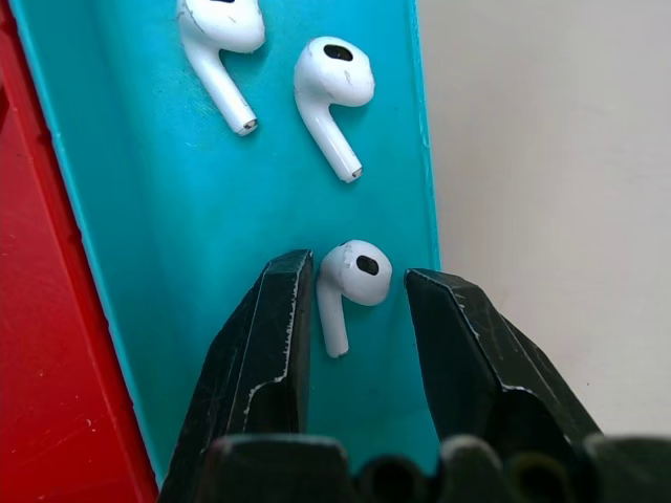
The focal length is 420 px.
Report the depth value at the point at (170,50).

Roughly 8.6 cm from the viewpoint.

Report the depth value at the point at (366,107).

Roughly 10.0 cm from the viewpoint.

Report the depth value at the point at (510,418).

Roughly 6.2 cm from the viewpoint.

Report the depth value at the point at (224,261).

Roughly 9.6 cm from the viewpoint.

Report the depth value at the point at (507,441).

Roughly 6.3 cm from the viewpoint.

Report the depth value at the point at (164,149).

Roughly 8.9 cm from the viewpoint.

